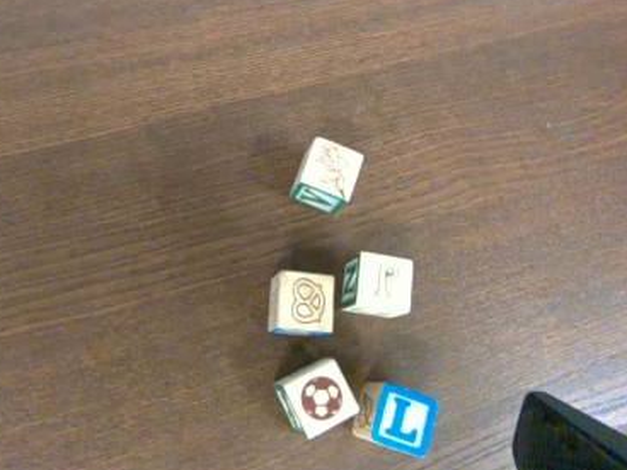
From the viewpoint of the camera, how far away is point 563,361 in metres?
0.356

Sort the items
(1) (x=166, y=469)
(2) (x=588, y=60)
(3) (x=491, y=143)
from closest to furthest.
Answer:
1. (1) (x=166, y=469)
2. (3) (x=491, y=143)
3. (2) (x=588, y=60)

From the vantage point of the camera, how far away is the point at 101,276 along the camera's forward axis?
30.0cm

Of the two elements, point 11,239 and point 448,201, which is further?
point 448,201

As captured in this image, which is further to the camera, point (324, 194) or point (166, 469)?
point (324, 194)

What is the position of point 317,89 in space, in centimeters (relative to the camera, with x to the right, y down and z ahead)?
(0.2, -9.5, 36.4)

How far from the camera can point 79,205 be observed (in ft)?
1.005

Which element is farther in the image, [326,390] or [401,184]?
[401,184]

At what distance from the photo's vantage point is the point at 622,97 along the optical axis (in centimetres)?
42.3

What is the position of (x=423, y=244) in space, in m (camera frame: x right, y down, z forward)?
(0.067, 0.006, 0.354)

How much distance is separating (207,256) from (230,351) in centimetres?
5.6

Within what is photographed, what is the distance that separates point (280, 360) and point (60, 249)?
0.139m

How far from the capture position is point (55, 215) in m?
0.301

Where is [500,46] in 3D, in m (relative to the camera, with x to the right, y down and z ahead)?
(0.131, -0.134, 0.409)

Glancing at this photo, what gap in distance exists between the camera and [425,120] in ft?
1.239

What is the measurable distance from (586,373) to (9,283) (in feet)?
1.131

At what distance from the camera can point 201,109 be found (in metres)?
0.340

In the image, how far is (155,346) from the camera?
0.297 m

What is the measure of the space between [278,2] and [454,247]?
0.200 meters

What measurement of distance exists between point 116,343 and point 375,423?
143 millimetres

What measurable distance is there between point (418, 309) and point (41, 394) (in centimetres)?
21.8

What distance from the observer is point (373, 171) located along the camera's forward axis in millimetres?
359

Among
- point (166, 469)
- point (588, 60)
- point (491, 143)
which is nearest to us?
point (166, 469)
